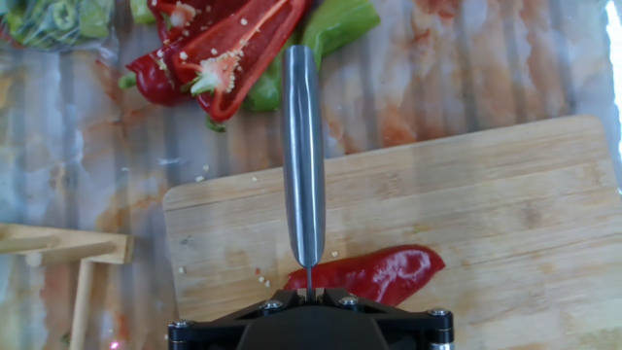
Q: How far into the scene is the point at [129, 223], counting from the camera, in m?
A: 0.344 meters, roughly.
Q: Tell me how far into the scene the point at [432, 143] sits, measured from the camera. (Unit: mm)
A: I'd say 333 millimeters.
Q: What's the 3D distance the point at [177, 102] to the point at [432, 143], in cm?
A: Roughly 19.6 centimeters.
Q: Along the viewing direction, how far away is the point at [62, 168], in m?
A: I'd estimate 0.348 meters.
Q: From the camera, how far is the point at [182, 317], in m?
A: It's roughly 0.320 meters from the lens.
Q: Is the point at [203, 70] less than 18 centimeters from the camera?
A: No
